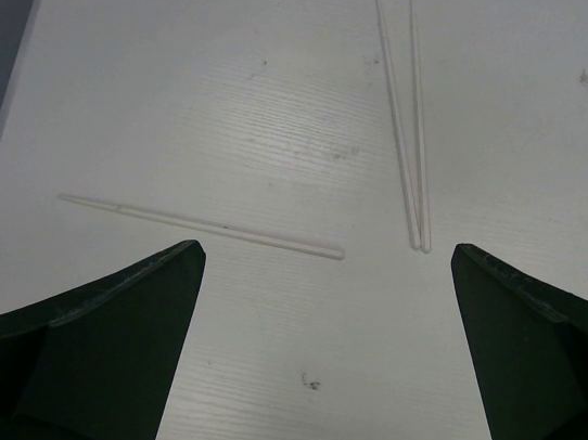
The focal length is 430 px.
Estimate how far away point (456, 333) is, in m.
0.344
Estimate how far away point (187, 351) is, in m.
0.327
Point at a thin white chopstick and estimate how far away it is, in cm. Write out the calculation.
Pixel: (327, 250)
Endpoints: (58, 197), (344, 254)
Size in the image = sqrt((344 - 58)^2 + (254 - 197)^2) = 292 px
True size ≈ 23.1 cm
Depth = focal length * true size / size in the image = 430 * 23.1 / 292 = 34.0 cm
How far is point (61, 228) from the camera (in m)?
0.330
